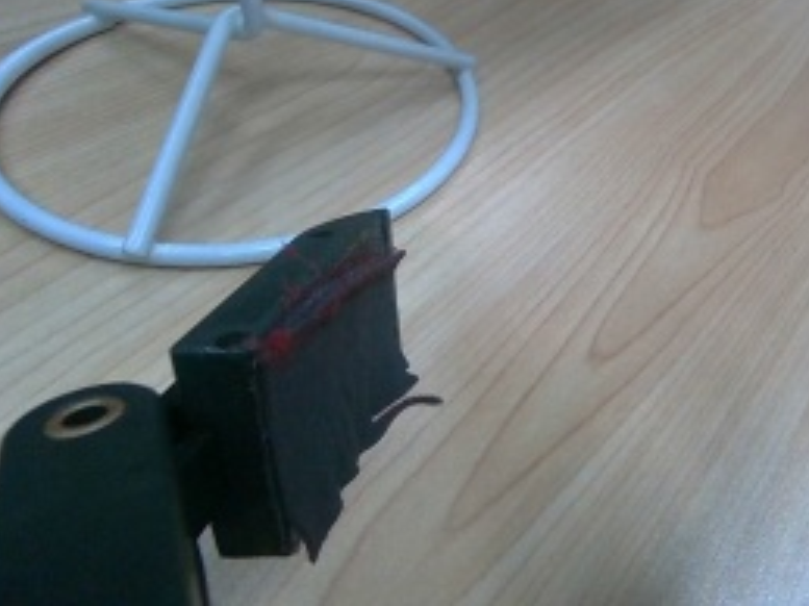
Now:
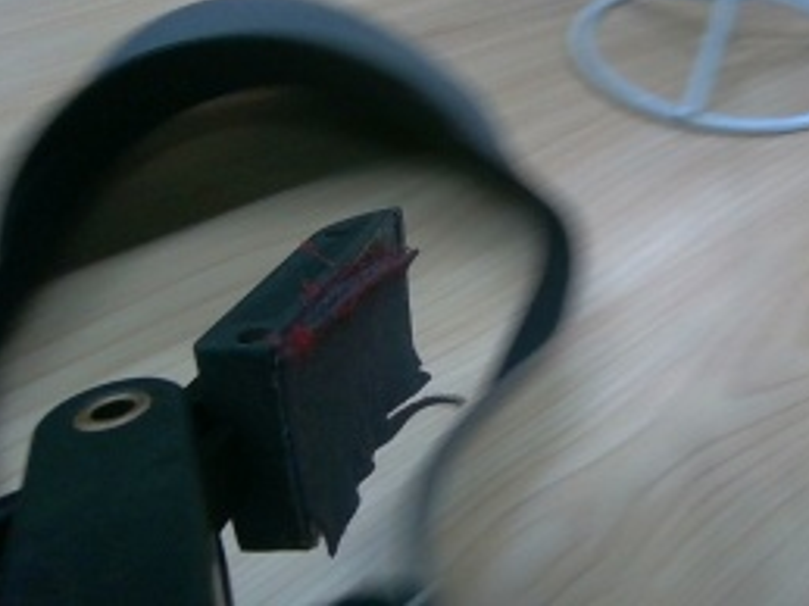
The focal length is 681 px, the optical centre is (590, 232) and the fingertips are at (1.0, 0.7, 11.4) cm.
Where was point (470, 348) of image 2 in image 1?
out of view
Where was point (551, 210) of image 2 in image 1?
out of view
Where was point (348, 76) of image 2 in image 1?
out of view
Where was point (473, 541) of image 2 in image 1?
out of view
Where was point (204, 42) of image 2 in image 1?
out of view
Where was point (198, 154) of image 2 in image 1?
out of view
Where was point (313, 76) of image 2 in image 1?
out of view
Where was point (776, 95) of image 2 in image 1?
[319, 180]
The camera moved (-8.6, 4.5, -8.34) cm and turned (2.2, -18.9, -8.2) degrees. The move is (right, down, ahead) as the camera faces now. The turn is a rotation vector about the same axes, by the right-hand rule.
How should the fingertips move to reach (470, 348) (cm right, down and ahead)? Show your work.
Match in image 1: out of view, so can't triangulate
Depth ~ 19.0 cm
Right of the camera = (x - centre x) * depth / focal length = (470 - 590) * 19.0 / 681 = -3.3 cm
Down from the camera = (y - centre y) * depth / focal length = (348 - 232) * 19.0 / 681 = 3.2 cm
From the fingertips = (right, down, depth) - fingertips = (-3.3, 3.2, 19.0) - (1.0, 0.7, 11.4) = (-4.3, 2.5, 7.6) cm
Would the fingertips close on that exact spot? no
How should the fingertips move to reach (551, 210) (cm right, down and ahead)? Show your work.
Match in image 1: out of view, so can't triangulate
Depth ~ 21.5 cm
Right of the camera = (x - centre x) * depth / focal length = (551 - 590) * 21.5 / 681 = -1.2 cm
Down from the camera = (y - centre y) * depth / focal length = (210 - 232) * 21.5 / 681 = -0.7 cm
From the fingertips = (right, down, depth) - fingertips = (-1.2, -0.7, 21.5) - (1.0, 0.7, 11.4) = (-2.2, -1.4, 10.1) cm
Would the fingertips close on that exact spot? no
